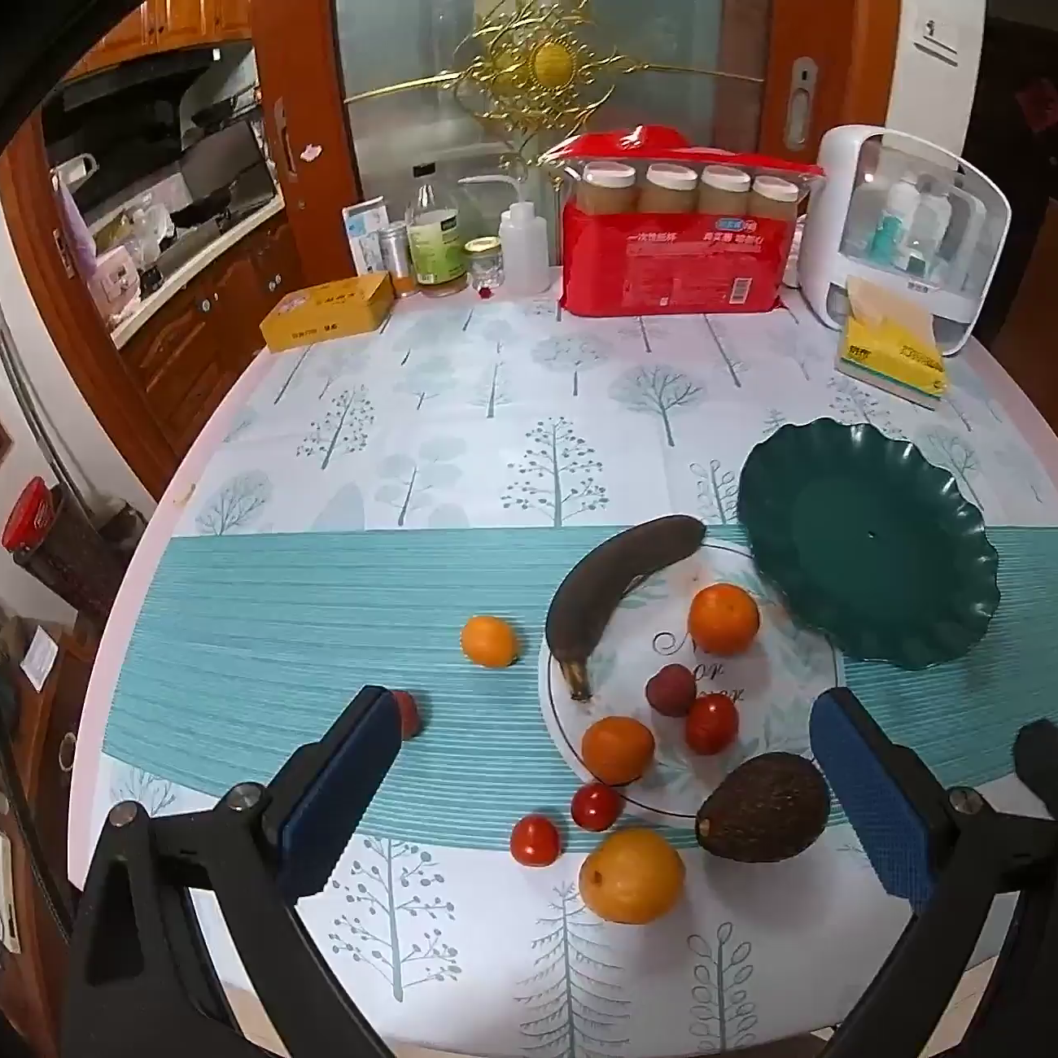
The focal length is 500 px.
the little orange at [723, 611] grip opening (millimetres)	45
farther one between the dark bumpy avocado at [767, 810] and the little orange at [723, 611]	little orange
the banana at [587, 596] distance from lens (millimetres)	312
